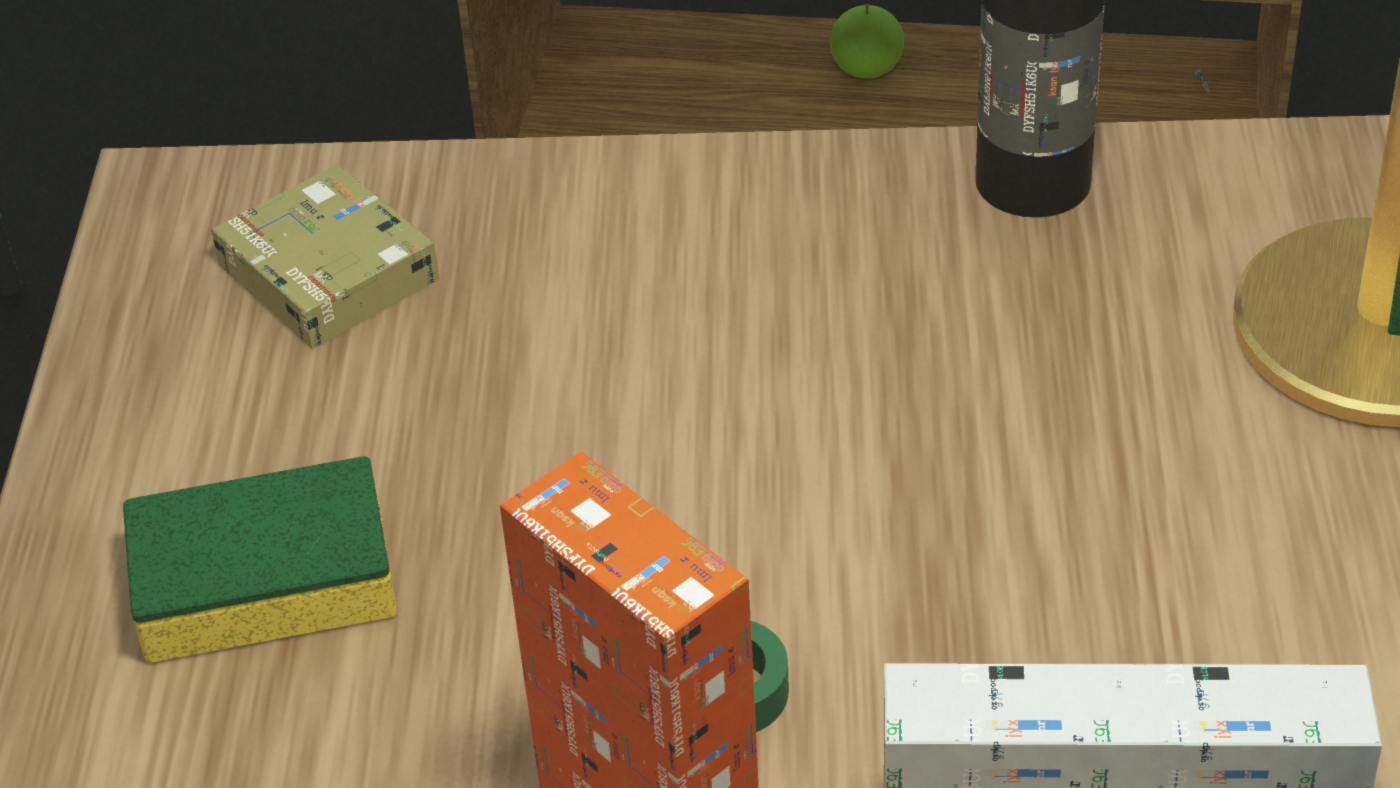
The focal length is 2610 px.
camera-nearest of the spot at pixel column 67, row 241 and the box at column 325, row 255: box at column 325, row 255
estimated depth of the spot at pixel column 347, row 239 (m): 1.31
viewer distance to the spot at pixel column 1128, row 482 (m): 1.20
the sponge at column 257, row 559 observed depth (m): 1.14
